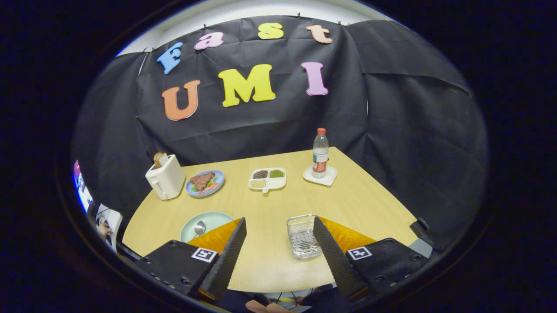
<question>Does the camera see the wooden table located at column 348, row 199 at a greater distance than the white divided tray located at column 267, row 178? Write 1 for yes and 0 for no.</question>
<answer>0</answer>
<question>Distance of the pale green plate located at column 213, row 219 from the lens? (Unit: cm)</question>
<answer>37.6 centimetres</answer>
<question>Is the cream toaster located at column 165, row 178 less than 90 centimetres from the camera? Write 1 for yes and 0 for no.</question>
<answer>1</answer>
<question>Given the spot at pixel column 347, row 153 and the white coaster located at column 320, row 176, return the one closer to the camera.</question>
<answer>the white coaster located at column 320, row 176</answer>
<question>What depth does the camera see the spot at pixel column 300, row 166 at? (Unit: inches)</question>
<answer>27.0 inches</answer>
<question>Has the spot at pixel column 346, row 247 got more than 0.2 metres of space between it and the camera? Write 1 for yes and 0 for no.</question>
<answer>0</answer>
